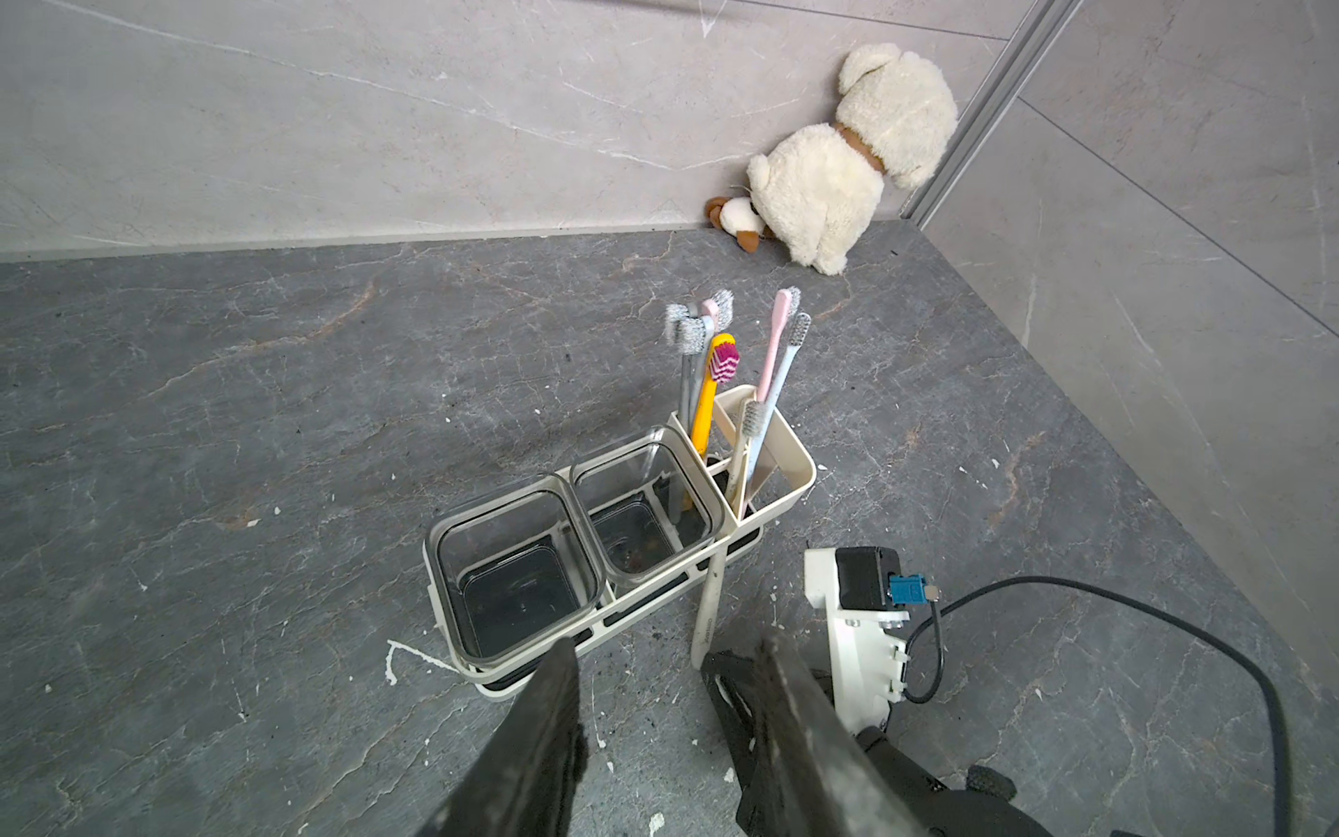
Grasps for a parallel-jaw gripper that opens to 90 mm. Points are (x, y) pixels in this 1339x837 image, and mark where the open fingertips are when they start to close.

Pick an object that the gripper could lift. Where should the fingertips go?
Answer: [[663, 383], [736, 384]]

